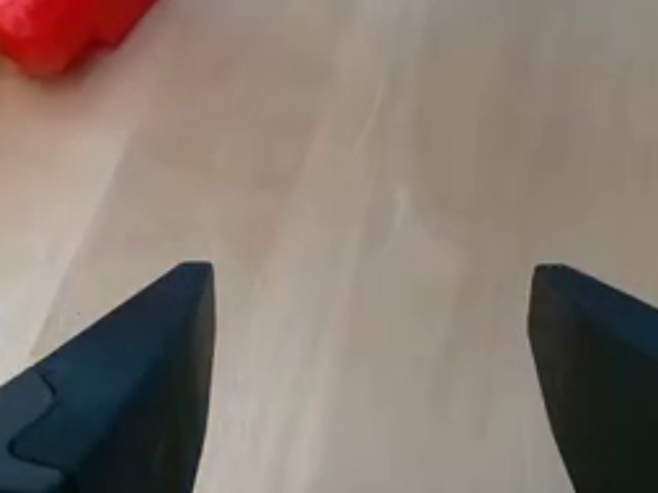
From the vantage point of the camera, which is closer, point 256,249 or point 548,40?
point 256,249

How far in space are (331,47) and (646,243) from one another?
9.9 centimetres

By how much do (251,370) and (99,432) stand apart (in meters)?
0.129

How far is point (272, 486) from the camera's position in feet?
0.597

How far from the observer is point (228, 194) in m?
0.215

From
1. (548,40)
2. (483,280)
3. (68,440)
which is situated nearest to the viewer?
(68,440)

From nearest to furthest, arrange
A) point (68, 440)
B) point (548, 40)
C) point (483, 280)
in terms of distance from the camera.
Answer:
point (68, 440) < point (483, 280) < point (548, 40)

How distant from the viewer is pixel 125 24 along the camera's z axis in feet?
0.769

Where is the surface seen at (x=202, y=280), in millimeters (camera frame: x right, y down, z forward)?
(-15, 4, 101)

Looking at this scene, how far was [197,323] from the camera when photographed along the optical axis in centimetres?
9.2

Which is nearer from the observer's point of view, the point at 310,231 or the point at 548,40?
the point at 310,231

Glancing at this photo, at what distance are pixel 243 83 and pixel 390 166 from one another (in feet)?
0.161

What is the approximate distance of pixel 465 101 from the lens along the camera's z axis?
22.4 centimetres

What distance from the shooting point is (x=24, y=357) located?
0.197 meters

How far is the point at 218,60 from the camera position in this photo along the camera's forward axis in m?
0.235

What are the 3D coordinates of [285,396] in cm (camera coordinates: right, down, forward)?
(-1.0, 3.3, 19.1)

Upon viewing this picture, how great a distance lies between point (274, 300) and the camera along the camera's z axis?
0.660 feet

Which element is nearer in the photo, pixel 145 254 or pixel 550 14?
pixel 145 254

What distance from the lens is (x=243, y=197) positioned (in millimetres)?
214

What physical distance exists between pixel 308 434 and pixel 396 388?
22 millimetres

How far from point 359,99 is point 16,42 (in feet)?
0.305

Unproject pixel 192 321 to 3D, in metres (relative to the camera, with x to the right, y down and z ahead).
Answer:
(-0.015, 0.008, 0.090)

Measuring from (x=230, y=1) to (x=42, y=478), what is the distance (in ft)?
0.681
